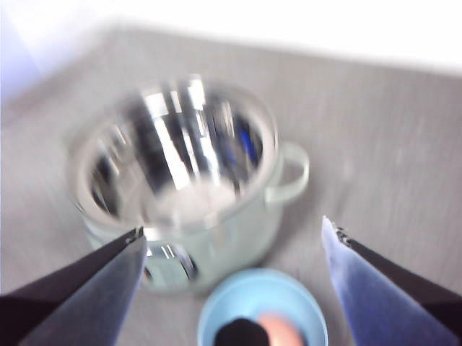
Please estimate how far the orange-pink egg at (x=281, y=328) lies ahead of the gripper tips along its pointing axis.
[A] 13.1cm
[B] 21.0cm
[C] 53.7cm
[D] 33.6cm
A
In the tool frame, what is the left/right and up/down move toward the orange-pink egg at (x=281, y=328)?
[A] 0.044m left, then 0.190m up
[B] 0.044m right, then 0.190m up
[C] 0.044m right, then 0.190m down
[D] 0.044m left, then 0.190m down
C
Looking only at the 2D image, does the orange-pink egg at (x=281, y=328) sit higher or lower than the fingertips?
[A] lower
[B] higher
A
